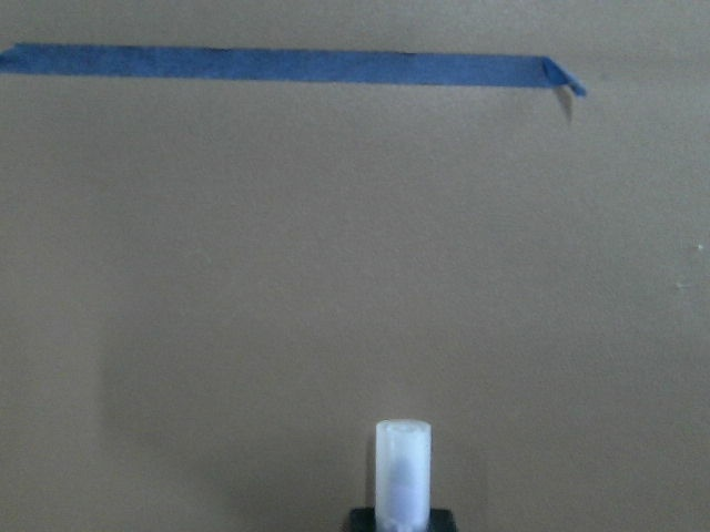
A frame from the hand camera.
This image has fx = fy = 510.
1. For the log: distance between the point at [303, 251] and the point at [513, 274]? In centimeters, please.
Around 7 centimetres, point to point.
2. Depth of the point at [303, 251] from the viewer? In centimeters, please.
About 16 centimetres.
3. Please give distance of the point at [315, 510] from the point at [374, 82]. In centimeters, please.
Roughly 14 centimetres.
4. How far from the camera would you say the point at [350, 194] is? In centimeters, please.
Around 16 centimetres.
